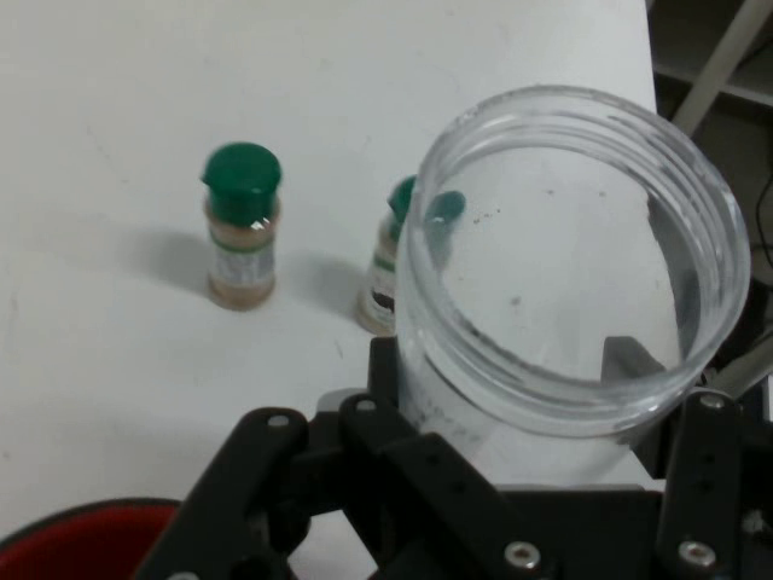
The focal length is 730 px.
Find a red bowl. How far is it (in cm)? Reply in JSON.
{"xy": [100, 540], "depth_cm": 29.2}
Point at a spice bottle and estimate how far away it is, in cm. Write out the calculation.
Position in the image: (243, 172)
Opposite edges: (209, 226), (275, 226)
Size in the image = 275 - 209 = 66 px
Physical size ~ 3.3 cm
Depth = focal length * physical size / size in the image = 730 * 3.3 / 66 = 36.5 cm
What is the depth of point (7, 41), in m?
0.51
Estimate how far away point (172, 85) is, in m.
0.51
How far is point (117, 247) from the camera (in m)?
0.43
